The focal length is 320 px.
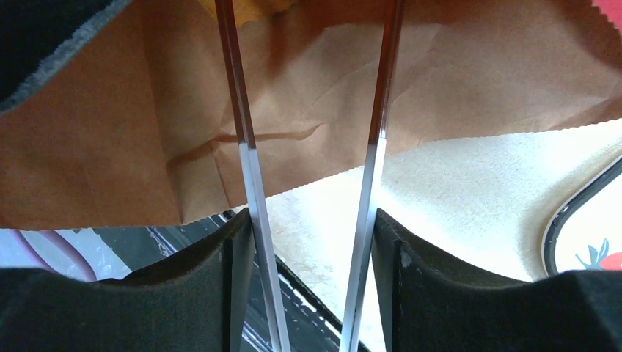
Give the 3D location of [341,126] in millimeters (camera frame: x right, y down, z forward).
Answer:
(15, -33, 193)

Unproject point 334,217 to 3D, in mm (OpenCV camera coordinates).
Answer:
(14, 29, 246)

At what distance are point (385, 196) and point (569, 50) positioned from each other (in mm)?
136

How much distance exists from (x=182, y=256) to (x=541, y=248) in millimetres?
233

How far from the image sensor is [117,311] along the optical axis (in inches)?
1.91

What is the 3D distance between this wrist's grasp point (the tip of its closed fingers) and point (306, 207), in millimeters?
101

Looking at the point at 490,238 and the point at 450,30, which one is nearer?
the point at 450,30

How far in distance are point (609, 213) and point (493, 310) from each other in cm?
21.8

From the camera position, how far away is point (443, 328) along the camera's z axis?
6.3 centimetres

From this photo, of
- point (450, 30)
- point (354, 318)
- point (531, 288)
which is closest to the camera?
point (531, 288)

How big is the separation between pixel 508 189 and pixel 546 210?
0.028 meters

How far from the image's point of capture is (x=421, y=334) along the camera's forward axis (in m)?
0.076

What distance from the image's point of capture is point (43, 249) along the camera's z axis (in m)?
0.312

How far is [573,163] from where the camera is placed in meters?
0.202

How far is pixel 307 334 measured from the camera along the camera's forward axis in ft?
0.882

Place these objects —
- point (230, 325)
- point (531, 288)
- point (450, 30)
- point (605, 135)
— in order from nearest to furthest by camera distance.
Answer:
point (531, 288) → point (230, 325) → point (450, 30) → point (605, 135)

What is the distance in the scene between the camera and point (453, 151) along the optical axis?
217 mm

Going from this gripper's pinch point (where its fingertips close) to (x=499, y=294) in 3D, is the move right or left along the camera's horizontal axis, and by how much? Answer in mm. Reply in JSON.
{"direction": "right", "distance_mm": 27}

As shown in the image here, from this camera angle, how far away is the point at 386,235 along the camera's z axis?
11.0 cm

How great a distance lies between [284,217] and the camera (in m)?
0.256

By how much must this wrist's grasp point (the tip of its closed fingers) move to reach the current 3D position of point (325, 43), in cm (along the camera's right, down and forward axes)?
(0.6, -9.3, 2.8)

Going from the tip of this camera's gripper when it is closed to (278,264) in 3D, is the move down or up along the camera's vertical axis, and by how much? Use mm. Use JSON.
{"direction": "down", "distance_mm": 55}

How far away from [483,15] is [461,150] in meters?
0.084

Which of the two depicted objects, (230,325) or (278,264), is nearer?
(230,325)

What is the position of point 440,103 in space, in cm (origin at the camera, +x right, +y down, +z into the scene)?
(7.6, -4.8, 19.5)

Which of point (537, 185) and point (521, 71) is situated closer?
point (521, 71)
